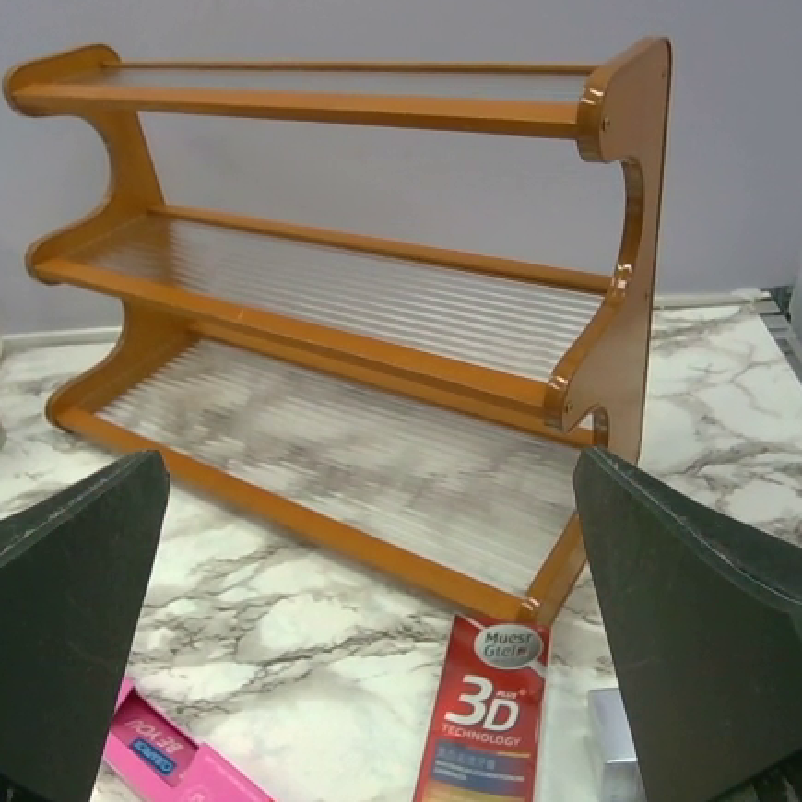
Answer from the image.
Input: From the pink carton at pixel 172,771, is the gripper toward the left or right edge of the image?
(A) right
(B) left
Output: (A)
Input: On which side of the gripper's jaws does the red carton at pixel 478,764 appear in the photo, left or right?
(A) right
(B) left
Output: (A)
